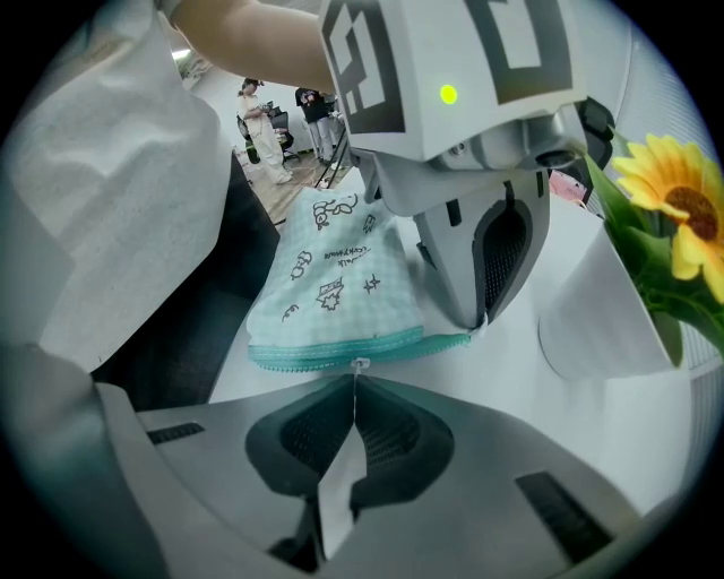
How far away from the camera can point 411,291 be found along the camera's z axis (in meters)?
0.14

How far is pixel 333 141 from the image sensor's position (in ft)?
5.78

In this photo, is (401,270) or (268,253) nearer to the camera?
(401,270)

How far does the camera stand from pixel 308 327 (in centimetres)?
11.7

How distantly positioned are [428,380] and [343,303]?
0.08m

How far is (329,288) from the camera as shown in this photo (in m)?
0.13

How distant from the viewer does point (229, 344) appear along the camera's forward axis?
0.14 metres

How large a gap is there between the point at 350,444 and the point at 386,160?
167 mm

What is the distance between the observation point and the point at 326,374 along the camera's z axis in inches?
4.68

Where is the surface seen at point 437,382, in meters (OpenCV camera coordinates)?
(0.054, 0.066, 0.106)

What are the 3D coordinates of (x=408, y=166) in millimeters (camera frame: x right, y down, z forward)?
(23, -58, 69)

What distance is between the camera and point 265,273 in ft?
0.58

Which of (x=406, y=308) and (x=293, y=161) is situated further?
(x=293, y=161)

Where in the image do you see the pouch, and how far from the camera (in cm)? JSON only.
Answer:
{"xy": [336, 277], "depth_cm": 13.2}

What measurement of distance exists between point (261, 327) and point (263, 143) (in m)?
2.30

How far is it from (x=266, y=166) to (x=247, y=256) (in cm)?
224.5

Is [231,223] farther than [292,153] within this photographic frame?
No

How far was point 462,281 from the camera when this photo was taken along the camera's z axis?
4.11 inches
